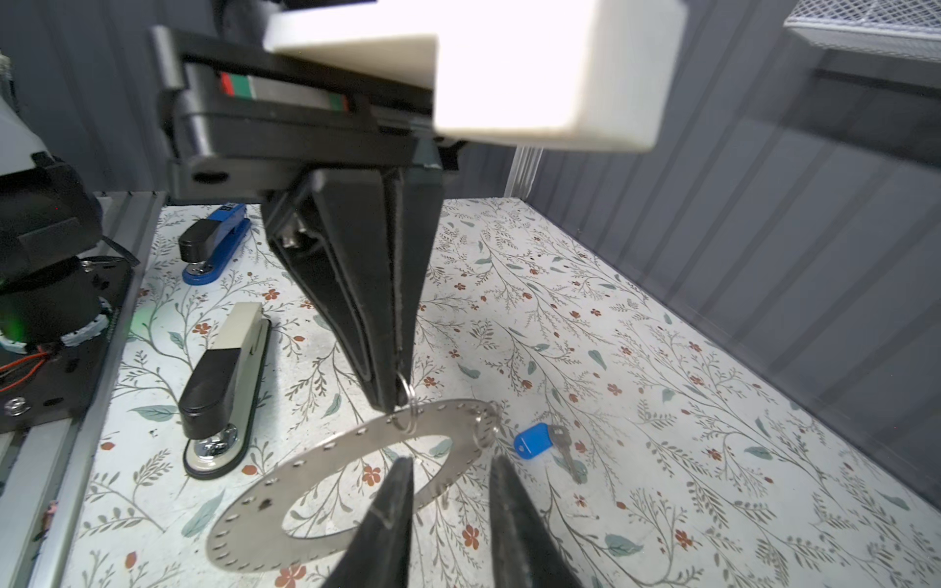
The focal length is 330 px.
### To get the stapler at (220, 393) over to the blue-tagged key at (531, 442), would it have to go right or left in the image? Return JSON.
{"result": "right"}

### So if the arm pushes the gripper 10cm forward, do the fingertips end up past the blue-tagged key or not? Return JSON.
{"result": false}

